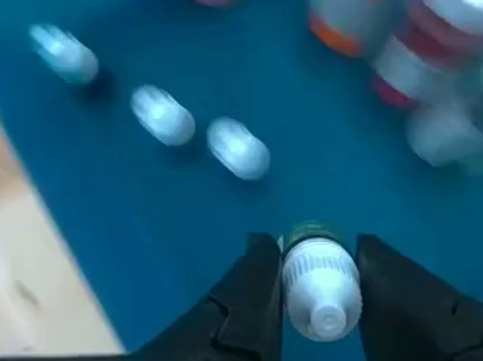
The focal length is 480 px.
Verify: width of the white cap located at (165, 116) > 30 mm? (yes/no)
no
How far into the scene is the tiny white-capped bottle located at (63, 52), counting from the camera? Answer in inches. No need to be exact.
Roughly 8 in.
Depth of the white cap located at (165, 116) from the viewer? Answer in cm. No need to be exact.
Maybe 20 cm.
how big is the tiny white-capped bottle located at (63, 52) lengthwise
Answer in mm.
36 mm.
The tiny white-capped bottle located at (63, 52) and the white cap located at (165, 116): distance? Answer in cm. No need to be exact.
My estimate is 5 cm.
